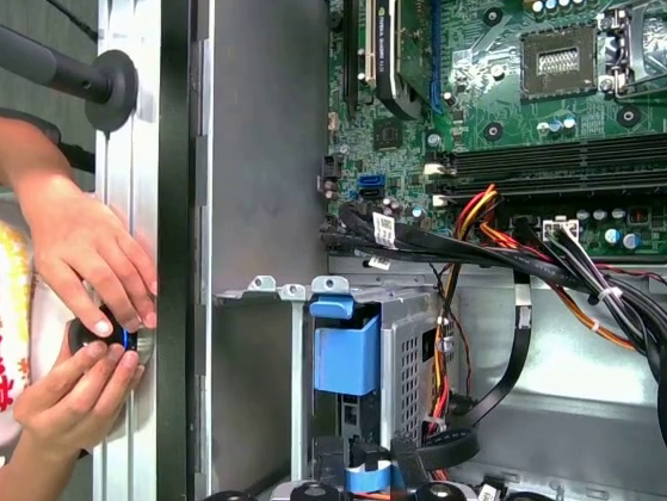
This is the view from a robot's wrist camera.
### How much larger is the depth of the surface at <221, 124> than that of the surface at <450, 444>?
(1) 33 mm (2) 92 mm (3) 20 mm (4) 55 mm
(4)

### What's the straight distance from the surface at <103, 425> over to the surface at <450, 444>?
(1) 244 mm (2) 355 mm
(2)

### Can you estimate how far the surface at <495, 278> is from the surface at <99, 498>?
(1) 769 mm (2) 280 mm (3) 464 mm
(3)

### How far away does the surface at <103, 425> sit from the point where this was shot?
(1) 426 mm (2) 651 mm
(1)

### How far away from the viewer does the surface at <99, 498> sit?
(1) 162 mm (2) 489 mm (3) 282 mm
(2)

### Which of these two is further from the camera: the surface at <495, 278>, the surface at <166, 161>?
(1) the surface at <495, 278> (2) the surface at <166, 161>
(1)

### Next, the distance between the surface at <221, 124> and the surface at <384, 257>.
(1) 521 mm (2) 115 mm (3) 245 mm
(2)

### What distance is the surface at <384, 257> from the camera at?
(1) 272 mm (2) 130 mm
(1)

